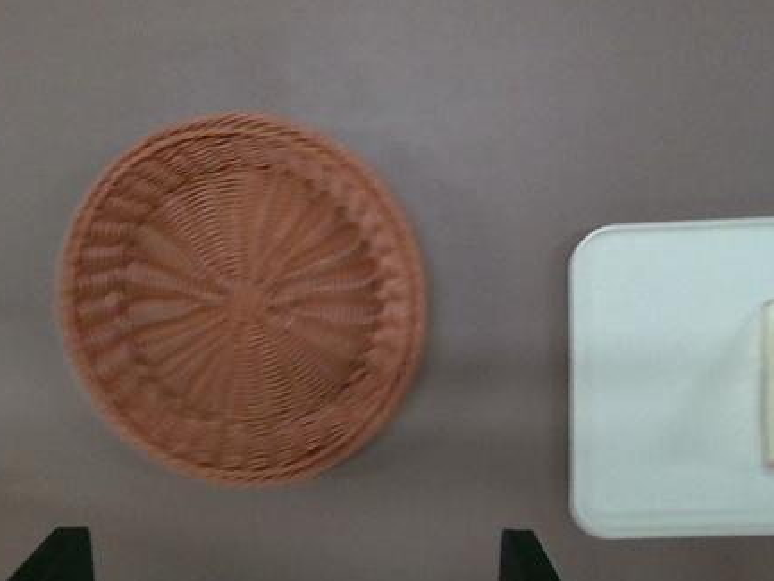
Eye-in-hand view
Give the pixel coordinates of the basket. Answer in JSON.

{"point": [242, 299]}

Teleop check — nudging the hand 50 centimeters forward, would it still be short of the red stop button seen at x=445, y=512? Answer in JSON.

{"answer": null}

